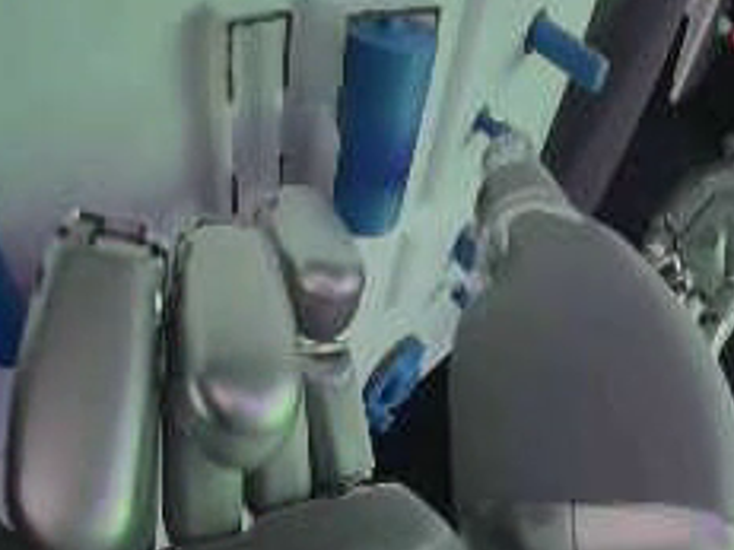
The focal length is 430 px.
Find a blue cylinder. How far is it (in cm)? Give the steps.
Location: (379, 116)
Edge pixels: (338, 115), (420, 125)
Size in pixels = √((420 − 338)² + (125 − 115)²) = 83 px
True size ≈ 2.6 cm
Depth = focal length × true size / size in pixels = 430 × 2.6 / 83 = 13.5 cm
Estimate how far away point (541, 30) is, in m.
0.203
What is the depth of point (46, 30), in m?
0.075
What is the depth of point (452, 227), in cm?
27.4
